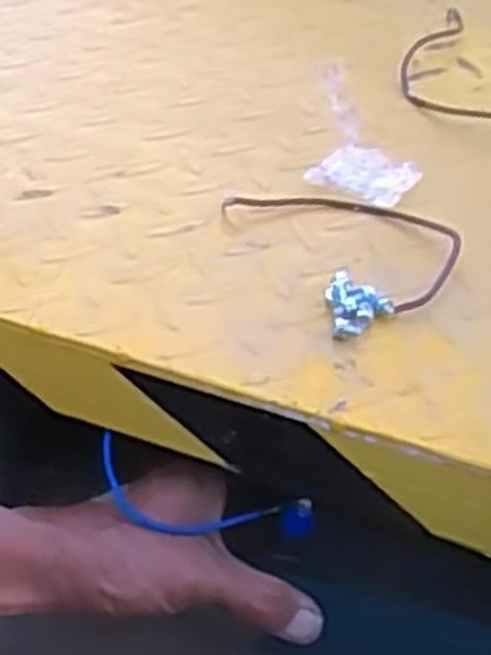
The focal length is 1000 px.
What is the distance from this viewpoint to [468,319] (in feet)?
1.512

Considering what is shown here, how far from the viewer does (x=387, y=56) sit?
0.618m

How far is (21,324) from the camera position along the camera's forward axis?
0.440 meters

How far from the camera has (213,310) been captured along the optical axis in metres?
0.455

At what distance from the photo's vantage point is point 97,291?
45.7 centimetres

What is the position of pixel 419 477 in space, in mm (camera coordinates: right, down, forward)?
(69, 61, 405)

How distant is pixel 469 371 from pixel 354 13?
0.325m

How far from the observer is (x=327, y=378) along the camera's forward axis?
424mm

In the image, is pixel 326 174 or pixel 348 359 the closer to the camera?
pixel 348 359

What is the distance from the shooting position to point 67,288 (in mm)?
457

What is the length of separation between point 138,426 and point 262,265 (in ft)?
0.323

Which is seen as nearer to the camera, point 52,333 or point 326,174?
point 52,333

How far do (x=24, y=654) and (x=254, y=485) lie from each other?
1.445 feet

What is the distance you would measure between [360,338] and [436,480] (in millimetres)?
73

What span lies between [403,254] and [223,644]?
445 millimetres

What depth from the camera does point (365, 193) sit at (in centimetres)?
52.1

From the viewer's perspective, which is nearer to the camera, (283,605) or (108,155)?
(283,605)

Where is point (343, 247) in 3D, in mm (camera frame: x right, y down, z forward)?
(47, -38, 496)

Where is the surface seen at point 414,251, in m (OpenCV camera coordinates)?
(0.079, -0.035, 0.486)

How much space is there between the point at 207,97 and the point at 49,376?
0.742 ft

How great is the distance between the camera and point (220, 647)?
0.803m
